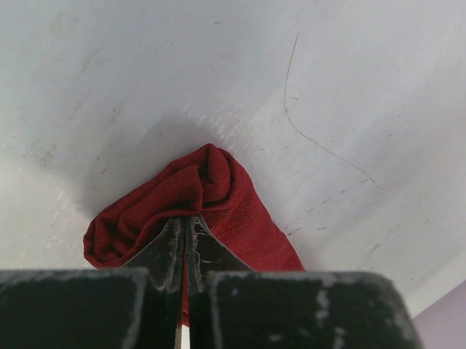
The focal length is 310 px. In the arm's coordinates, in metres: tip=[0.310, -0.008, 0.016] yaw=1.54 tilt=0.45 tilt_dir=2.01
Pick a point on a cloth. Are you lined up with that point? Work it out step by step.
Cloth: at (202, 185)
Going straight down, the gripper lands at: (179, 201)
Error right in the image ≈ 0.008 m
Error up in the image ≈ 0.016 m
Image right, in the arm's axes = (cos(yaw), sin(yaw)) = (cos(1.54), sin(1.54)) = (0.031, 1.000)
Image up, in the arm's axes = (-sin(yaw), cos(yaw)) = (-1.000, 0.031)
Move = error right × image right + error up × image up = 0.008 × (0.031, 1.000) + 0.016 × (-1.000, 0.031) = (-0.016, 0.008) m
New position = tip + move = (0.310, -0.008) + (-0.016, 0.008) = (0.294, 0.000) m
Length of the move = √((-0.016)² + 0.008²) = 0.018 m
Lined up (within 0.02 m)? 0.018 < 0.02, so yes
